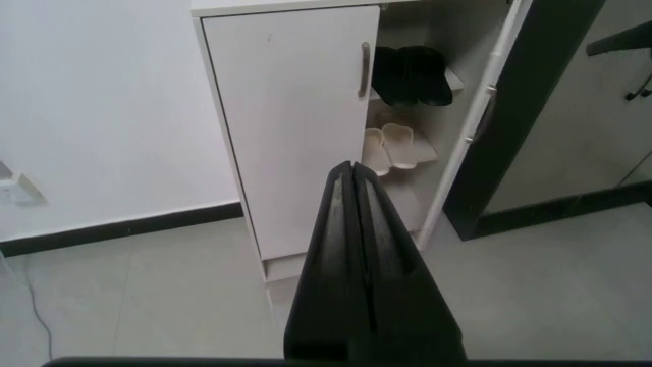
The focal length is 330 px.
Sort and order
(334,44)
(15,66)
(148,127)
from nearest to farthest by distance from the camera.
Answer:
1. (334,44)
2. (15,66)
3. (148,127)

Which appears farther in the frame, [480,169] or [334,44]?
[480,169]

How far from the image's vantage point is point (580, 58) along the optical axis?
63.2 cm

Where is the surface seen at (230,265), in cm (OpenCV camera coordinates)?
(-28.3, 23.6, 100.5)

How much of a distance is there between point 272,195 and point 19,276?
33.90 inches

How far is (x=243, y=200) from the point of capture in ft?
2.160

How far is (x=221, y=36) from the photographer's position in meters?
0.424

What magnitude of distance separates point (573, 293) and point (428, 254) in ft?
1.443

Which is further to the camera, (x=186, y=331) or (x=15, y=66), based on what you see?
(x=186, y=331)

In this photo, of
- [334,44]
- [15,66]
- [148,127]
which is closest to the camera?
[334,44]

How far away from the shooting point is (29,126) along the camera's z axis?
0.732 metres

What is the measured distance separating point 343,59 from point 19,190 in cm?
86.1

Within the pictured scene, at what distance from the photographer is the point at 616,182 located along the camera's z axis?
1134mm

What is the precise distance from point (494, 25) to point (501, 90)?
0.815ft

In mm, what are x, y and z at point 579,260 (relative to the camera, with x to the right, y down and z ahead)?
(824, 239, 1076)

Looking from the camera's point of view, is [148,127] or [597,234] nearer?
[148,127]

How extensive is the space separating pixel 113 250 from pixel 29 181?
0.294 m

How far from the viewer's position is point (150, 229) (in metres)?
1.047

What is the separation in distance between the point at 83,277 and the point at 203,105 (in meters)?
0.638

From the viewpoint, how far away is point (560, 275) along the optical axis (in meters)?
1.039

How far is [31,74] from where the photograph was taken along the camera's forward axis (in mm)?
659

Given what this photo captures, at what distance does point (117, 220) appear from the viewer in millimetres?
996

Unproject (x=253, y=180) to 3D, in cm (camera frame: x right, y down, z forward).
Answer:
(-13.5, -1.1, 62.9)
